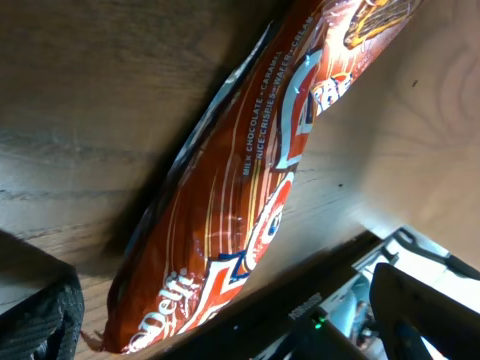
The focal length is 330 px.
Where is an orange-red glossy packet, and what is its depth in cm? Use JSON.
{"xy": [207, 228], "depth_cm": 8.5}
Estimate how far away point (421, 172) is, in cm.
38.7
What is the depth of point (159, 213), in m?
0.091
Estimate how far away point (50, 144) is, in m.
0.069
